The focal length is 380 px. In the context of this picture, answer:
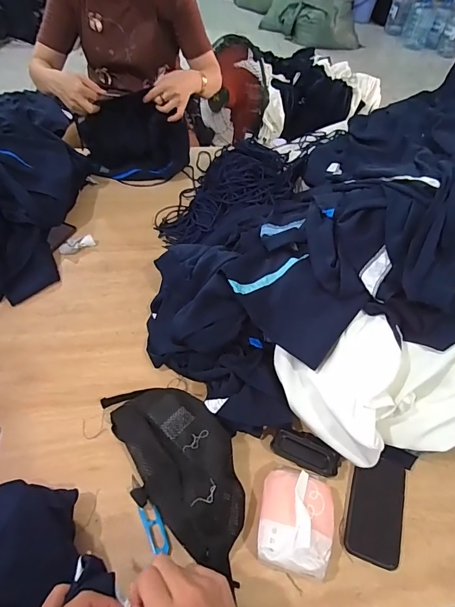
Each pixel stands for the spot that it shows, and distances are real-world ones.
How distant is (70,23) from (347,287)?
1088 mm

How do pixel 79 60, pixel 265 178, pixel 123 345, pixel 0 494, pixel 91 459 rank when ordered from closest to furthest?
pixel 0 494, pixel 91 459, pixel 123 345, pixel 265 178, pixel 79 60

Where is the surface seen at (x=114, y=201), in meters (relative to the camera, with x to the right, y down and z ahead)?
(-0.305, -0.276, 1.016)

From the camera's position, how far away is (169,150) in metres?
1.042

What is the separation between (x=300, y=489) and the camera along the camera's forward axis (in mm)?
549

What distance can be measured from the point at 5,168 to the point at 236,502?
0.881 meters

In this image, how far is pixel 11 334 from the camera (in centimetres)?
74.3

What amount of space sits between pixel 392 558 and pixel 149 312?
585mm

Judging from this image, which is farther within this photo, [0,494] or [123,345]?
[123,345]

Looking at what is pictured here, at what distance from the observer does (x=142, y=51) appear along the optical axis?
43.06 inches

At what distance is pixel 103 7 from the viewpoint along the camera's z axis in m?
1.017

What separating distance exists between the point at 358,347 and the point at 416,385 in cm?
10.5

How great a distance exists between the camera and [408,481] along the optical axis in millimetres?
610

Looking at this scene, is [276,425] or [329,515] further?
[276,425]

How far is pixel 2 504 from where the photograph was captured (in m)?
0.496

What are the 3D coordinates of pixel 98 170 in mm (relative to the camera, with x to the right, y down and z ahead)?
(-377, -389, 1104)

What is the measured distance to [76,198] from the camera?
99.9 centimetres

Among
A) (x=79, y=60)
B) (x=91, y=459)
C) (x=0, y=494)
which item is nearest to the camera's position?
(x=0, y=494)

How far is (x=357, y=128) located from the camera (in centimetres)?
97.7

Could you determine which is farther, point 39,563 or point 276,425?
point 276,425

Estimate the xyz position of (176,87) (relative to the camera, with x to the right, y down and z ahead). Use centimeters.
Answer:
(-12.5, -52.9, 92.5)

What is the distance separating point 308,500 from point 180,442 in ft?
0.677

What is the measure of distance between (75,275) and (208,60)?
764 millimetres
